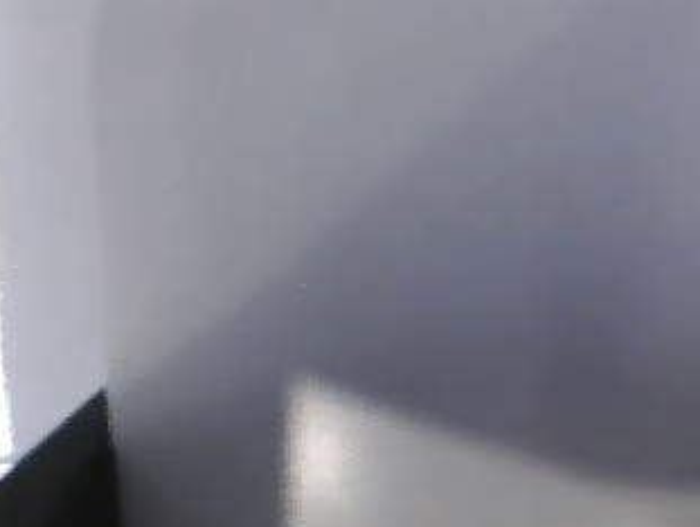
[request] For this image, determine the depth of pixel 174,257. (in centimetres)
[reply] I'd estimate 9.7 centimetres.
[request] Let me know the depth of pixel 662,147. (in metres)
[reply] Looks like 0.089 metres.
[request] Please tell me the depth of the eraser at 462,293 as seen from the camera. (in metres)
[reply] The eraser at 462,293 sits about 0.095 metres away.
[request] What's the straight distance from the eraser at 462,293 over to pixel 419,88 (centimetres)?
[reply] The distance is about 1.8 centimetres.
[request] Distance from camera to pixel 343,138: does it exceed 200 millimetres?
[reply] no
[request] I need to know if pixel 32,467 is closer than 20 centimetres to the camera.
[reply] yes
